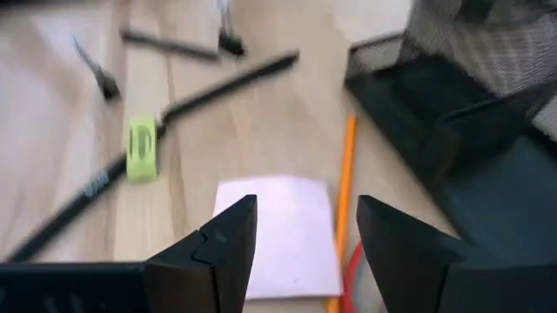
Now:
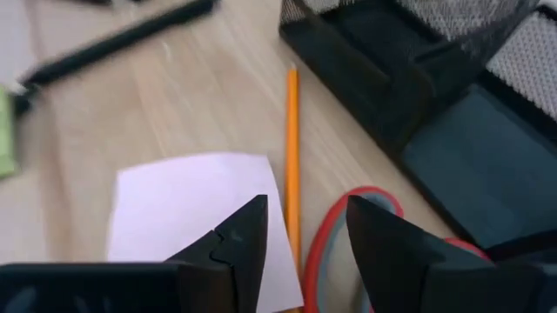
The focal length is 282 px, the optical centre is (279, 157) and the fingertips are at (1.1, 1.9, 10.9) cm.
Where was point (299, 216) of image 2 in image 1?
[346, 232]
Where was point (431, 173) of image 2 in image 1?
[464, 209]
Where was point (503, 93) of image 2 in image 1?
[549, 146]
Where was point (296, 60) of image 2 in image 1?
[357, 107]
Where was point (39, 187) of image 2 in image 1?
[168, 189]
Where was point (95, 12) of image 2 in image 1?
[209, 67]
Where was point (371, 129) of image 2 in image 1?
[415, 167]
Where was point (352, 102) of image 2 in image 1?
[401, 144]
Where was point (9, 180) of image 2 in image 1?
[152, 182]
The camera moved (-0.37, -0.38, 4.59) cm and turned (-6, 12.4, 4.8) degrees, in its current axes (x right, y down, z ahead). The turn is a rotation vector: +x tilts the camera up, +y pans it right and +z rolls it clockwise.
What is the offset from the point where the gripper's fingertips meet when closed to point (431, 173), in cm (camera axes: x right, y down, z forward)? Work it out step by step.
Same point in image 1: (464, 209)
Lens distortion: small
With the camera's turn undone = (464, 209) rotated by (6, -12.4, -4.8) degrees = (387, 164)
Shift in x = 387 - 431 = -44 px
Pixels from centre = 387 - 279 = 108 px
Depth = (focal length · move right - pixels from centre · move ahead) / shift = (282 · (-0.37) - 108 · 4.59) / (-44) = (-104.34 - 495.72) / (-44) = -600.06 / (-44) = 13.6 cm
Right of the camera = (x - centre x) · depth / focal length = (431 - 279) · 13.6 / 282 = 7.3 cm
Down from the camera = (y - centre y) · depth / focal length = (173 - 157) · 13.6 / 282 = 0.8 cm
From the fingertips = (right, down, depth) - fingertips = (7.3, 0.8, 13.6) - (1.1, 1.9, 10.9) = (6.2, -1.1, 2.7) cm
Between the fingers? no
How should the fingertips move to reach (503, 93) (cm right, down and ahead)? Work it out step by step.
Same point in image 1: (549, 146)
Lens distortion: small
With the camera's turn undone = (549, 146) rotated by (6, -12.4, -4.8) degrees = (451, 103)
Shift in x = 451 - 503 = -52 px
Pixels from centre = 451 - 279 = 172 px
Depth = (focal length · move right - pixels from centre · move ahead) / shift = (282 · (-0.37) - 172 · 4.59) / (-52) = (-104.34 - 789.48) / (-52) = -893.82 / (-52) = 17.2 cm
Right of the camera ≈ 13.8 cm
Down from the camera ≈ -4.0 cm
From the fingertips = (right, down, depth) - fingertips = (13.8, -4.0, 17.2) - (1.1, 1.9, 10.9) = (12.7, -5.9, 6.3) cm
Between the fingers? no
